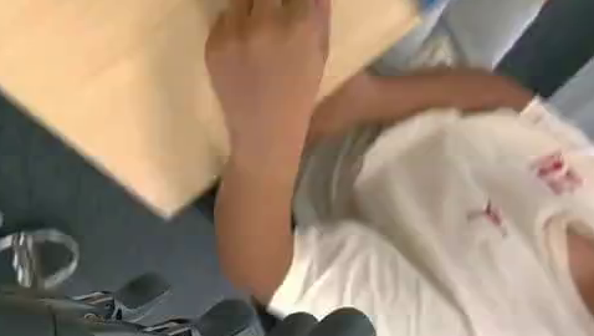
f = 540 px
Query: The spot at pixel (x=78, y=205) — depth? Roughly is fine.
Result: Roughly 161 centimeters from the viewpoint.
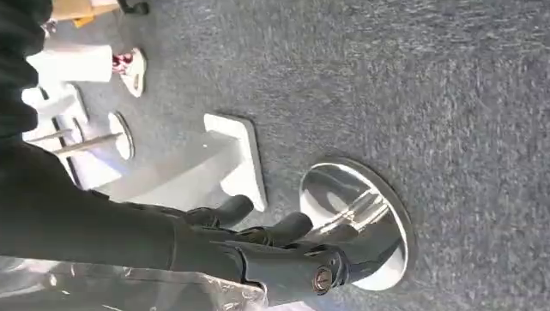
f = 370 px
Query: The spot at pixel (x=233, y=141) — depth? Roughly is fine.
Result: Roughly 101 centimeters from the viewpoint.
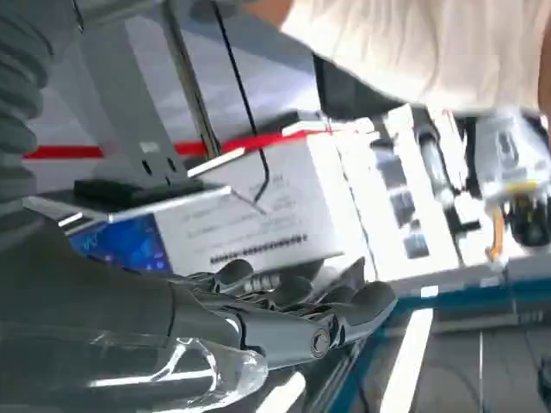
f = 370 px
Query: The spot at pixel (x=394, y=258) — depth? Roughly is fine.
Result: Roughly 455 centimeters from the viewpoint.
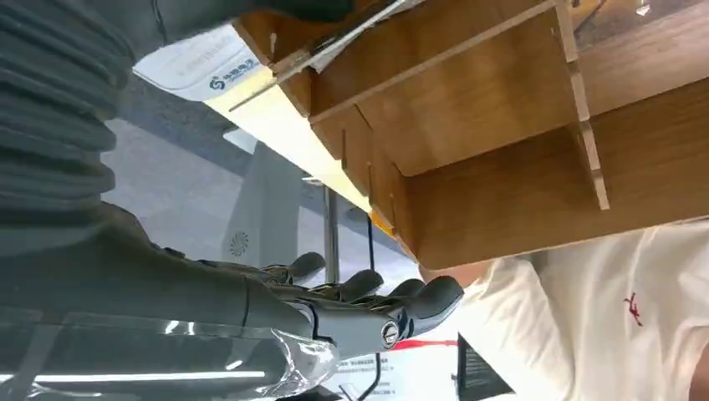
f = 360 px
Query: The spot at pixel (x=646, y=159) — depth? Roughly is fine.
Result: Roughly 16 centimeters from the viewpoint.
